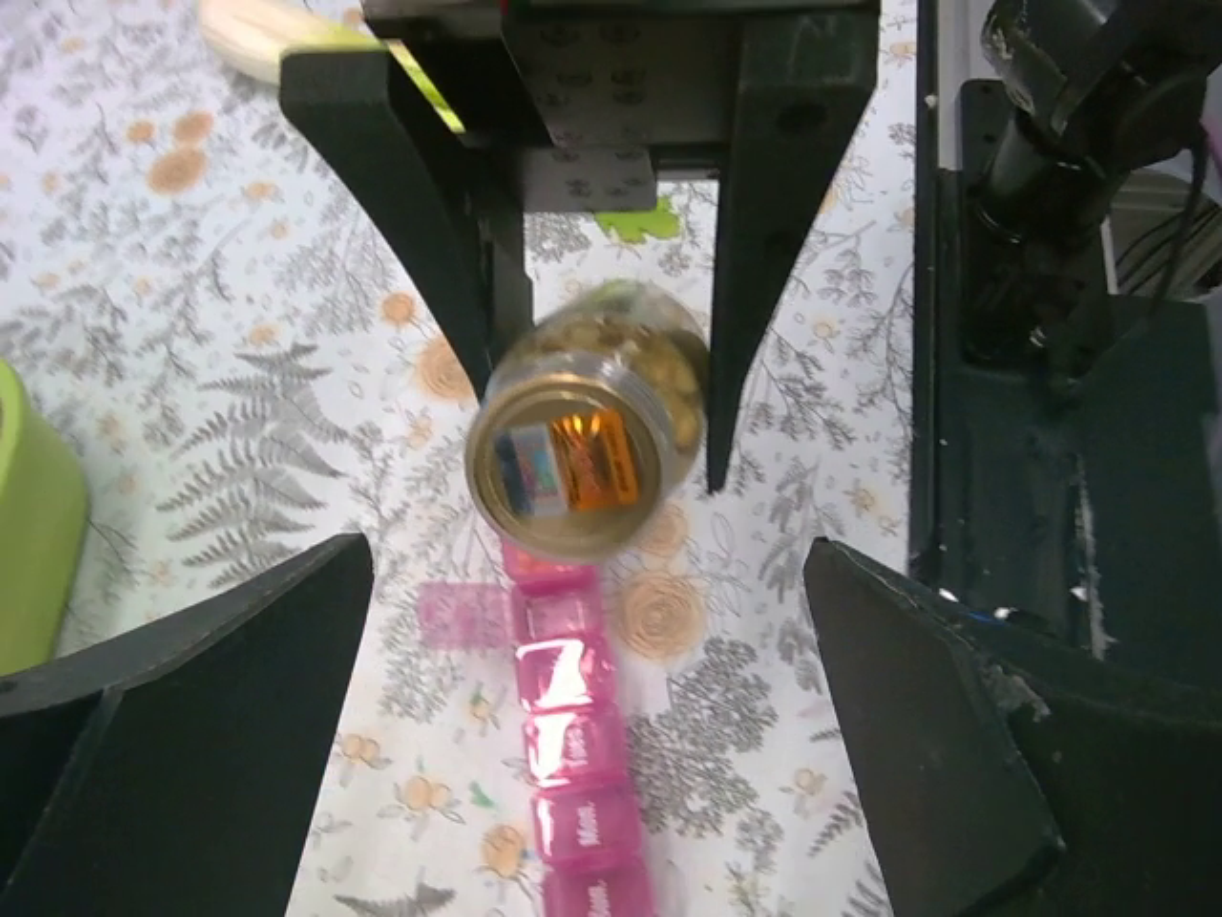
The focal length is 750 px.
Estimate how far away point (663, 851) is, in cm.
29.7
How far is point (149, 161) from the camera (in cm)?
50.1
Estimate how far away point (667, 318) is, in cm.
18.6
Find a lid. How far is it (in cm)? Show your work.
Pixel: (562, 457)
Edge pixels: (489, 403), (639, 528)
Span in the image = sqrt((639 - 489)^2 + (528 - 403)^2) = 195 px
Actual span ≈ 3.8 cm
Depth = focal length * actual span / span in the image = 750 * 3.8 / 195 = 14.6 cm
